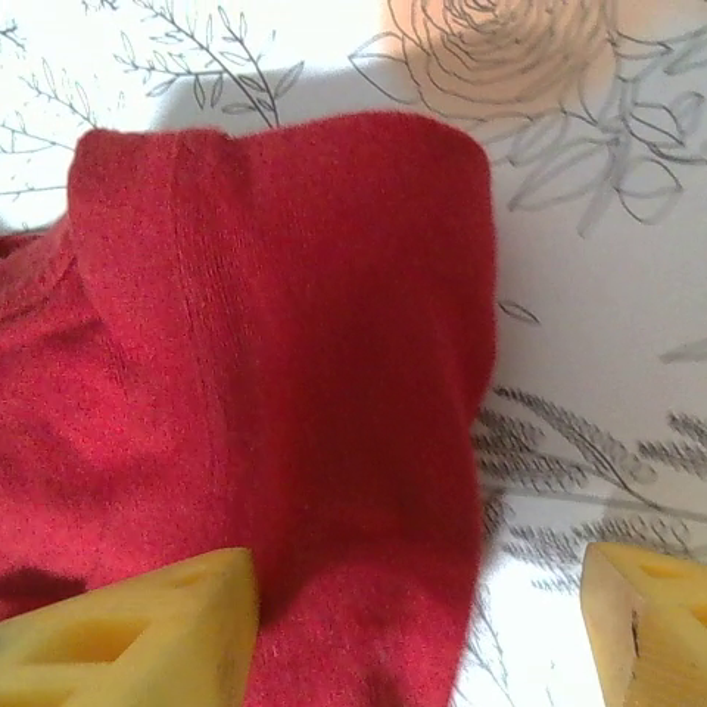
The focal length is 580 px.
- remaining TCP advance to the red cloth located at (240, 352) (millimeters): 12
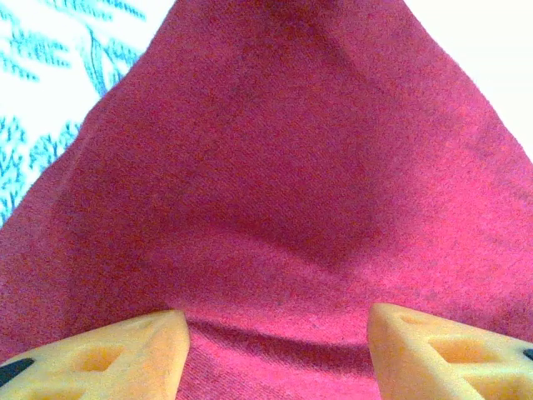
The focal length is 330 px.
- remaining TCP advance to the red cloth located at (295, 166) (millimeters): 19
